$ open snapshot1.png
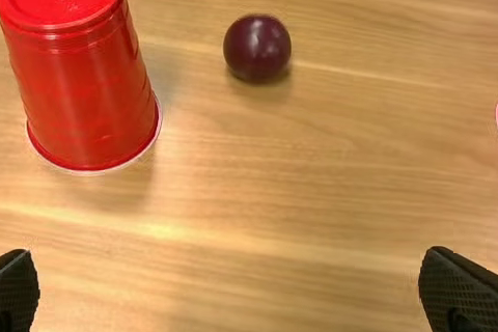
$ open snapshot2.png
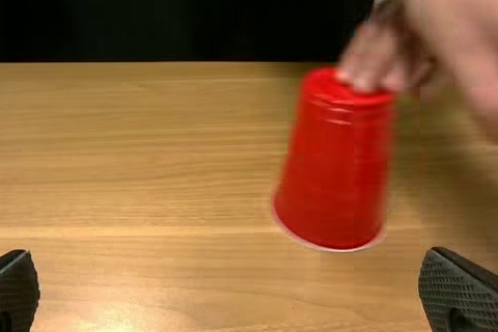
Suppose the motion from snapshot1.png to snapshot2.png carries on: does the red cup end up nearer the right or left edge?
right

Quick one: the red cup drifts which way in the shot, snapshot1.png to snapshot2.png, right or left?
right

